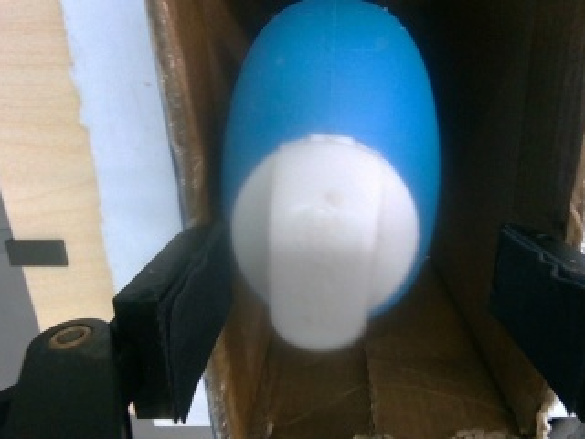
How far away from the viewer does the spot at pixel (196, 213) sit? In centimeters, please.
8.7 cm from the camera.
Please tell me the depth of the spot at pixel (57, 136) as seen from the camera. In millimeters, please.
It's roughly 270 mm from the lens.
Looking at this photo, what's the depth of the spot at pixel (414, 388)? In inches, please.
I'd estimate 5.2 in.
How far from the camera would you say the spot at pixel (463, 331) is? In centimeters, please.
It's roughly 15.5 cm from the lens.
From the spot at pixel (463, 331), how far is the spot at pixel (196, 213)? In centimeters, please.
12.1 cm or so.
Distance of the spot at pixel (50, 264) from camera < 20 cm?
No.
